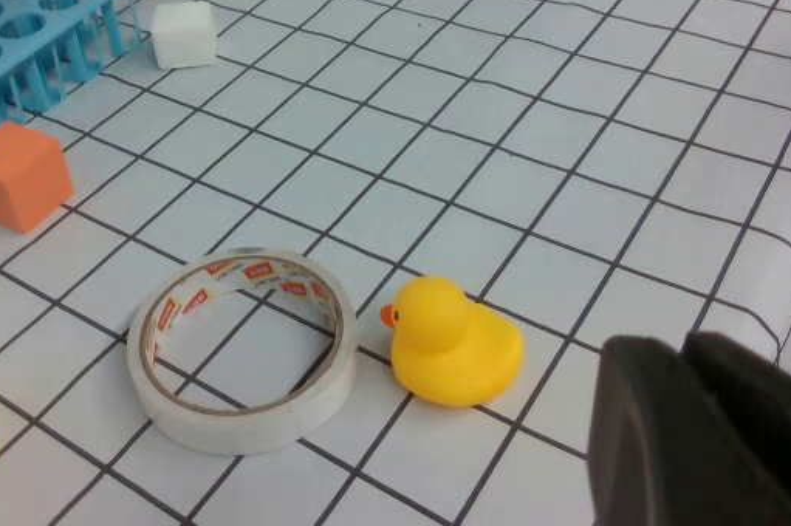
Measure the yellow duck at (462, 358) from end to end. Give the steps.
Real size ≈ 5.4 cm
Endpoints: (388, 306), (504, 388)
Apparent size = √((504 − 388)² + (388 − 306)²) = 142 px
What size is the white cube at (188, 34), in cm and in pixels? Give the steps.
Real size ≈ 3.8 cm
Endpoints: (152, 37), (215, 32)
Apparent size = √((215 − 152)² + (37 − 32)²) = 63 px
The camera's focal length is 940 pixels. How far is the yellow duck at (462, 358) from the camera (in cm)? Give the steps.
Depth = focal length × real size / apparent size = 940 × 5.4 / 142 = 35.7 cm
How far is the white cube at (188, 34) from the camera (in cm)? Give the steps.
Depth = focal length × real size / apparent size = 940 × 3.8 / 63 = 56.7 cm
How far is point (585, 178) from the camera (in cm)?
46.3
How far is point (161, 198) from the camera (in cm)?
47.9
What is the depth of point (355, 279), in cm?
42.0
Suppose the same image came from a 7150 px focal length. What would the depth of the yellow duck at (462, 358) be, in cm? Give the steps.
Depth = focal length × real size / apparent size = 7150 × 5.4 / 142 = 271.9 cm
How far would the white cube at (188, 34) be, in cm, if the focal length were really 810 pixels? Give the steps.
Depth = focal length × real size / apparent size = 810 × 3.8 / 63 = 48.9 cm
